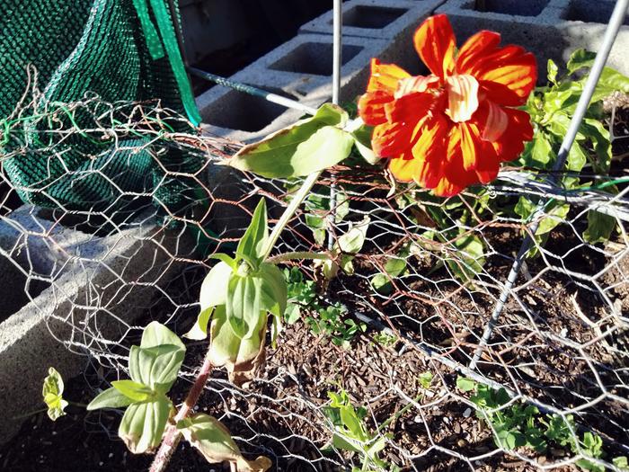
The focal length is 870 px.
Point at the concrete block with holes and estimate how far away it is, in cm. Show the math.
Location: (287, 81)
Endpoints: (204, 122), (385, 41)
Apparent size = sqrt((385 - 204)^2 + (122 - 41)^2) = 198 px
Real size: about 31.0 cm
Depth = focal length * real size / apparent size = 870 * 31.0 / 198 = 136.2 cm
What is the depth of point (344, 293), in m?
1.12
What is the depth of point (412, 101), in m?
0.68
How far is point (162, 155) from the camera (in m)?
1.08
